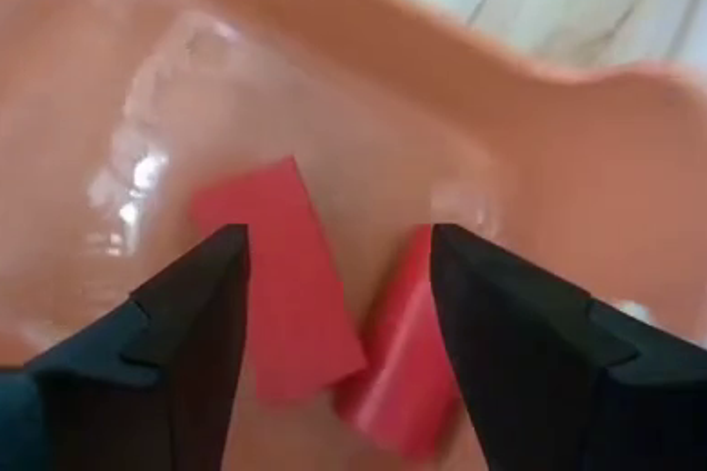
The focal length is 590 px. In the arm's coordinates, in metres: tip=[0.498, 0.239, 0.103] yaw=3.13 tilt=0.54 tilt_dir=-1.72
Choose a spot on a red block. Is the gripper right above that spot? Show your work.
Red block: at (304, 346)
Spot straight below the gripper: (314, 254)
Error right in the image ~ -0.003 m
Error up in the image ~ -0.024 m
Image right, in the arm's axes = (cos(yaw), sin(yaw)) = (cos(3.13), sin(3.13)) = (-1.000, 0.012)
Image up, in the arm's axes = (-sin(yaw), cos(yaw)) = (-0.012, -1.000)
Move = error right * image right + error up * image up = -0.003 * (-1.000, 0.012) + (-0.024) * (-0.012, -1.000) = (0.003, 0.024) m
Target = tip + move = (0.498, 0.239) + (0.003, 0.024) = (0.501, 0.263) m
Length of the move = sqrt(0.003**2 + 0.024**2) = 0.024 m
Lined up (within 0.02 m)? 0.024 >= 0.02, so no
